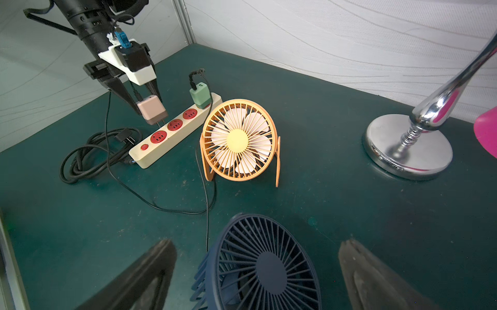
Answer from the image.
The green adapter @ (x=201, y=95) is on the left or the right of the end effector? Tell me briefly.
Measured against the claw, the green adapter @ (x=201, y=95) lies left.
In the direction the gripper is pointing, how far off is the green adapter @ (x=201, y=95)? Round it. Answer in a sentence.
Ignoring sideways offset, the green adapter @ (x=201, y=95) is ahead of the fingertips along the approach axis by 39 cm.
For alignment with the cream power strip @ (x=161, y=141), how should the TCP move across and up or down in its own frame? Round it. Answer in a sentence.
Move the gripper 21 cm to the left and 7 cm down.
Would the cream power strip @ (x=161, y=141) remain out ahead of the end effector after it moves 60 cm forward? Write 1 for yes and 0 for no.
0
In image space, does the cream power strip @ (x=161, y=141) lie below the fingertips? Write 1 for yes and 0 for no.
0.
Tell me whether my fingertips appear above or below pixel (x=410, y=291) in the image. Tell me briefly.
The fingertips appear above pixel (x=410, y=291) in the image.
